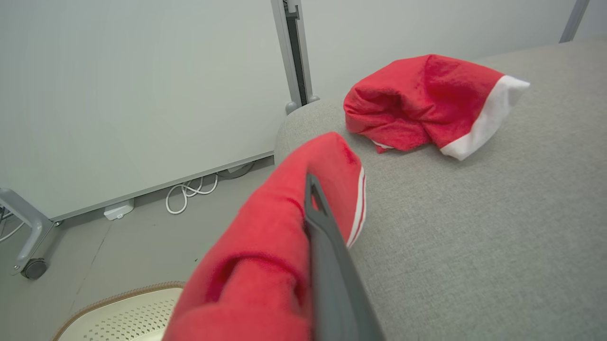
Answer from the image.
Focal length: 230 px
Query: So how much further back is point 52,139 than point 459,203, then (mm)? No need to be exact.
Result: 400
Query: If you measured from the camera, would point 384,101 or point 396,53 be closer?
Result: point 384,101
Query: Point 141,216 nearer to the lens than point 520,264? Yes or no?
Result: no
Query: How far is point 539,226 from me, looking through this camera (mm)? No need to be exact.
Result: 193
